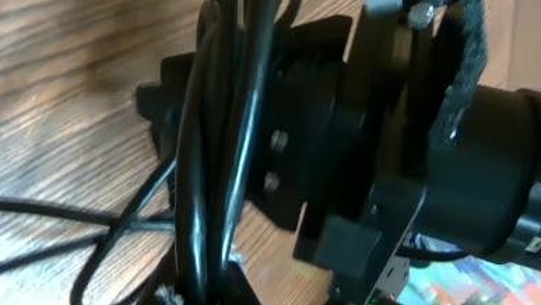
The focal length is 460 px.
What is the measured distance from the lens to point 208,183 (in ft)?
0.290

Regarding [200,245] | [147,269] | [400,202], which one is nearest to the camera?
[200,245]

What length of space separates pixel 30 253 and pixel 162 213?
0.078 metres

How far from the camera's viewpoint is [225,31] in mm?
95

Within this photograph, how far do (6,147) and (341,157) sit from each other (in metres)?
0.139

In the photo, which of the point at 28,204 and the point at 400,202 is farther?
the point at 28,204

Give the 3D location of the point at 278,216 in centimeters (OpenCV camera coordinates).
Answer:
(0.2, 2.3, 16.7)

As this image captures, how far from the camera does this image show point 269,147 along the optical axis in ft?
0.503

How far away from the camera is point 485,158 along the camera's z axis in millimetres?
146

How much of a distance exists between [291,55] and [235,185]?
8.6 centimetres

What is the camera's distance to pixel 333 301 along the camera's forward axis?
18.30 inches

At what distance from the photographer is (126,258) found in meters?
0.251

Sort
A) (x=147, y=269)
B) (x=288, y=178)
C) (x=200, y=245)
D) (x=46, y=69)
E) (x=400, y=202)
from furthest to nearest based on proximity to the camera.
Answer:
(x=147, y=269) → (x=46, y=69) → (x=288, y=178) → (x=400, y=202) → (x=200, y=245)

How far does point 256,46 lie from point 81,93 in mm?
141

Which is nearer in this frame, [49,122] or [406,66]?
[406,66]

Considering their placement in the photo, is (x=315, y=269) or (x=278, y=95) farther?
(x=315, y=269)

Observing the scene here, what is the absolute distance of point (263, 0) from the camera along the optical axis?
0.301 feet

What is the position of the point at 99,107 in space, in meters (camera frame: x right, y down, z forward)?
(-0.083, -0.022, 0.213)

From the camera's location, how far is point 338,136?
14.6 cm

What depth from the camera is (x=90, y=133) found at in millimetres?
213

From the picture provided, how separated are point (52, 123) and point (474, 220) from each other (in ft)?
0.559

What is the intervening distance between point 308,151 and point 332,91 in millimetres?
21

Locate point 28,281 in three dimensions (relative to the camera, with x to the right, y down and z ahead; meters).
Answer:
(-0.115, 0.062, 0.206)
